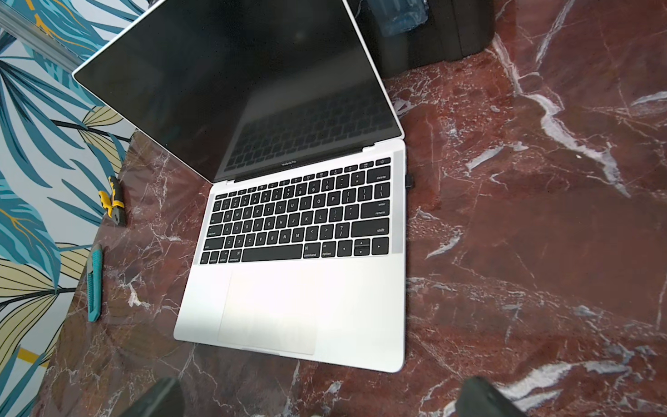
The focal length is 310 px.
<question>please estimate depth for the silver-grey laptop near <292, 309></question>
<answer>Around 31.6 cm.</answer>
<question>How much greater is the camera distance to point <17, 272> than to the small black receiver near <409, 181>?</question>
<answer>Around 25.2 cm.</answer>
<question>Nearer to camera: point <626, 82>, or point <610, 326>?</question>
<answer>Point <610, 326>.</answer>
